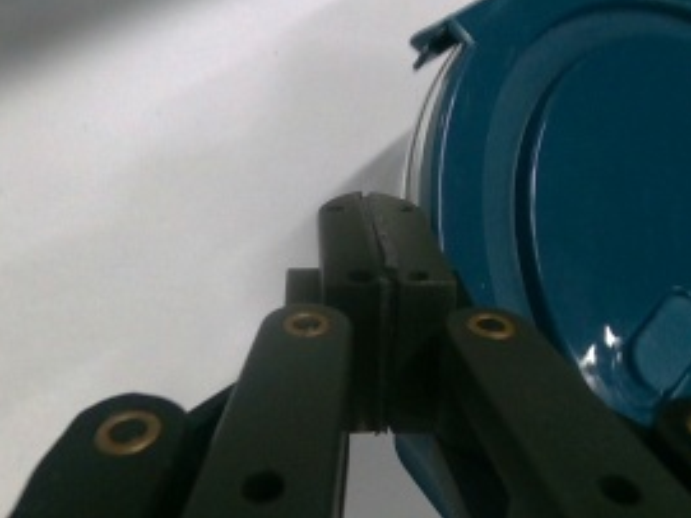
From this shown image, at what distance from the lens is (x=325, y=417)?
60mm

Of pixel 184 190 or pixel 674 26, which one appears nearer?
pixel 674 26

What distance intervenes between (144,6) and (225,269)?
3.21 inches

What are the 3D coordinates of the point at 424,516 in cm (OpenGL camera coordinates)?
(2.2, -7.1, -15.3)

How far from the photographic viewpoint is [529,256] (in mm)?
98

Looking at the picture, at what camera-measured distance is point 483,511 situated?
69 mm

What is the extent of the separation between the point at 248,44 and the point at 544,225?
0.367 ft

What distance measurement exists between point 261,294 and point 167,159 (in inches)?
1.78

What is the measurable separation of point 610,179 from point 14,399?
13.5 cm

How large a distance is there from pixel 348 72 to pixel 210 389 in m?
0.107

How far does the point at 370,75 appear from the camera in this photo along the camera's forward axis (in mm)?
182

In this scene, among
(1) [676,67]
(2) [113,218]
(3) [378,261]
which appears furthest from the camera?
(2) [113,218]

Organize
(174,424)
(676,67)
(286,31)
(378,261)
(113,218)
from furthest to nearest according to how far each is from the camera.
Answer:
1. (286,31)
2. (113,218)
3. (676,67)
4. (378,261)
5. (174,424)

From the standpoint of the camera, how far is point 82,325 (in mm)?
132

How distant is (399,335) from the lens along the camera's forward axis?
0.083 m

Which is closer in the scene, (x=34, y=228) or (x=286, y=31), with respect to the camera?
(x=34, y=228)

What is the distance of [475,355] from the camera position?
0.232 ft

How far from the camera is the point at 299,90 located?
17.1 centimetres

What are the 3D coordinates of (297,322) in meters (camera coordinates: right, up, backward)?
(-0.007, -0.009, -0.079)

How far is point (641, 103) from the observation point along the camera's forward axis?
0.371 ft

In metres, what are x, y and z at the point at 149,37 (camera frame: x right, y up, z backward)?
(-0.057, 0.064, -0.157)

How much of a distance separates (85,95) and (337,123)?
0.239 ft

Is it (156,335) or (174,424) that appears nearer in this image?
(174,424)
